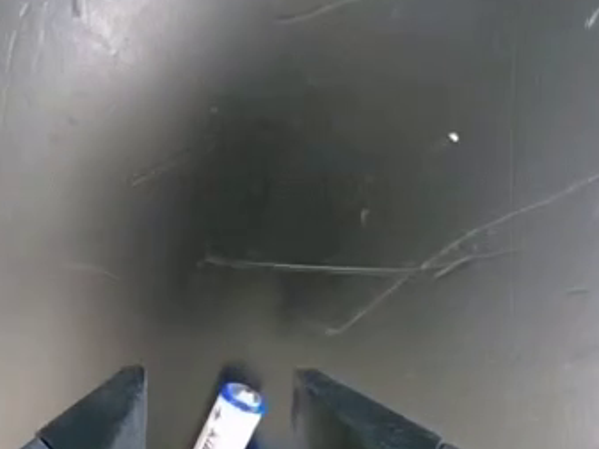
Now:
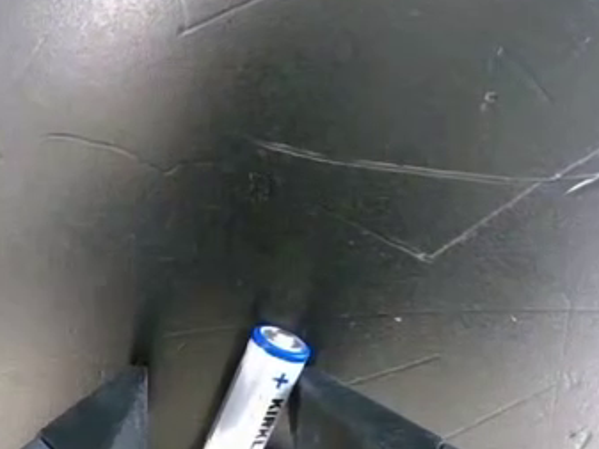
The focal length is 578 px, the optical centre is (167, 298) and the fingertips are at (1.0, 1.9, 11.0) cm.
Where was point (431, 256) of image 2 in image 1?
[340, 330]
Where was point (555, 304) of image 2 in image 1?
[441, 360]
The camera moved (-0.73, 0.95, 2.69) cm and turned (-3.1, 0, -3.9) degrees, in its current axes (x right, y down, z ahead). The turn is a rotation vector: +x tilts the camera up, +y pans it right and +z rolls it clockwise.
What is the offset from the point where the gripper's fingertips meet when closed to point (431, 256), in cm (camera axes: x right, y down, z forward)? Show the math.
In image 1: (340, 330)
Lens distortion: small
Without the rotation = (340, 330) rotated by (3.1, 0, 3.9) degrees = (338, 310)
Shift in x = 338 - 431 = -93 px
Pixels from centre = 338 - 167 = 171 px
Depth = (focal length × move right - pixels from centre × move ahead) / shift = (578 × (-0.73) - 171 × 2.69) / (-93) = (-421.94 - 459.99) / (-93) = -881.93 / (-93) = 9.5 cm
Right of the camera = (x - centre x) × depth / focal length = (431 - 167) × 9.5 / 578 = 4.3 cm
Down from the camera = (y - centre y) × depth / focal length = (256 - 298) × 9.5 / 578 = -0.7 cm
From the fingertips = (right, down, depth) - fingertips = (4.3, -0.7, 9.5) - (1.0, 1.9, 11.0) = (3.3, -2.6, -1.5) cm
Between the fingers? no
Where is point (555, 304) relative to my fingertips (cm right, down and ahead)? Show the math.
In image 1: (441, 360)
Lens distortion: small
Without the rotation = (441, 360) rotated by (3.1, 0, 3.9) degrees = (436, 347)
Shift in x = 436 - 555 = -119 px
Pixels from centre = 436 - 167 = 269 px
Depth = (focal length × move right - pixels from centre × move ahead) / shift = (578 × (-0.73) - 269 × 2.69) / (-119) = (-421.94 - 723.61) / (-119) = -1145.55 / (-119) = 9.6 cm
Right of the camera = (x - centre x) × depth / focal length = (555 - 167) × 9.6 / 578 = 6.4 cm
Down from the camera = (y - centre y) × depth / focal length = (304 - 298) × 9.6 / 578 = 0.1 cm
From the fingertips = (right, down, depth) - fingertips = (6.4, 0.1, 9.6) - (1.0, 1.9, 11.0) = (5.4, -1.8, -1.4) cm
Between the fingers? no
